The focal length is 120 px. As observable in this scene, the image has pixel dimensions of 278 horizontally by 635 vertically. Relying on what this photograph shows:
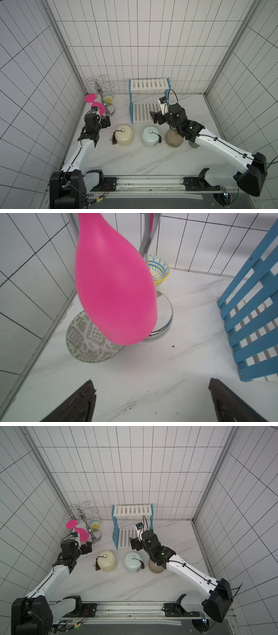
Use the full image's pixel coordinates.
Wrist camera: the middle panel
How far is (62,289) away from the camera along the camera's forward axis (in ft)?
1.222

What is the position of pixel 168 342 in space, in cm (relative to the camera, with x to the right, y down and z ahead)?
(7.1, 5.6, 26.9)

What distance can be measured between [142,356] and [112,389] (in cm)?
8.1

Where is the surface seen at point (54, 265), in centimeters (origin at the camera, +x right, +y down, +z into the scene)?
(-23.4, -13.5, 35.3)

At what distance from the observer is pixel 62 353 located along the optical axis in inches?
10.33

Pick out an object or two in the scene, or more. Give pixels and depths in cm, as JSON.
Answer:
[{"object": "grey-green patterned bowl", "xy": [85, 339], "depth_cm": 25.5}]

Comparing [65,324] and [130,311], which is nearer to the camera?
[130,311]

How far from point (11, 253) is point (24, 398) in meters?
0.258

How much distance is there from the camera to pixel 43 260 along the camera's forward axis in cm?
32.2

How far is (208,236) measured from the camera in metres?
0.321

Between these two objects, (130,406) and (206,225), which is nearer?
(130,406)

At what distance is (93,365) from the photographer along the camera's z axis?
0.248 m

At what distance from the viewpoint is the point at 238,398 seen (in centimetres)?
6.4

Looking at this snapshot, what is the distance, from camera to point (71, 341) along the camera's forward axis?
8.89 inches

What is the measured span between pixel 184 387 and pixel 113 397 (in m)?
0.136

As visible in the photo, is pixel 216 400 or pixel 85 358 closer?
pixel 216 400

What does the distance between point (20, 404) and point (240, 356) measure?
42.5cm

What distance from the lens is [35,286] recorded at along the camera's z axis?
30.7cm
